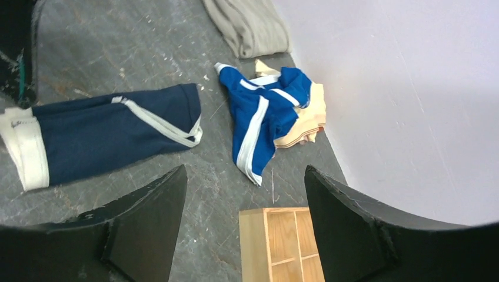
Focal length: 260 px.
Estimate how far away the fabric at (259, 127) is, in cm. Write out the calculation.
Physical size ≈ 17.2 cm
Edges: (256, 184), (262, 86)
Size in the image = √((262 − 256)² + (184 − 86)²) = 98 px
Depth = focal length × physical size / size in the image = 260 × 17.2 / 98 = 45.6 cm
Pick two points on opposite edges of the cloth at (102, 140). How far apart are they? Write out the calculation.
Physical size ≈ 8.3 cm
Edges: (97, 97), (107, 171)
Size in the image = √((107 − 97)² + (171 − 97)²) = 75 px
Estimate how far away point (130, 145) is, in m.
0.281
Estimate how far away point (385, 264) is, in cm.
6.3
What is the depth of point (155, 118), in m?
0.322
